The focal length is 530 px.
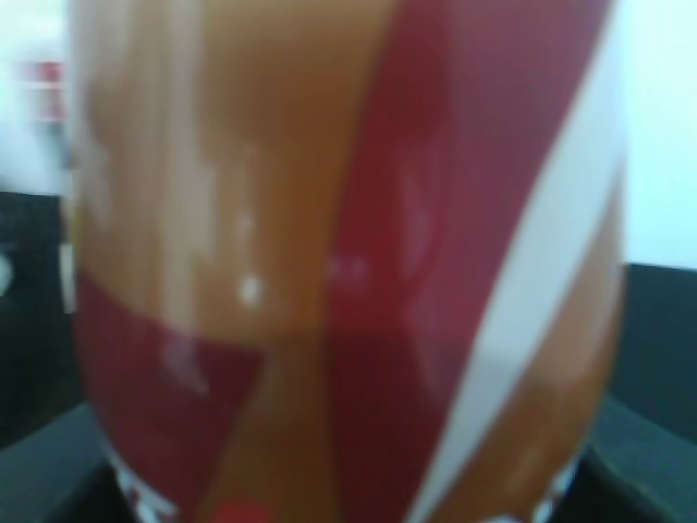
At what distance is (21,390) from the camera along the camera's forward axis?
0.985 ft

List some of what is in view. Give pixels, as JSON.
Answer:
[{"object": "coffee bottle", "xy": [349, 251]}]
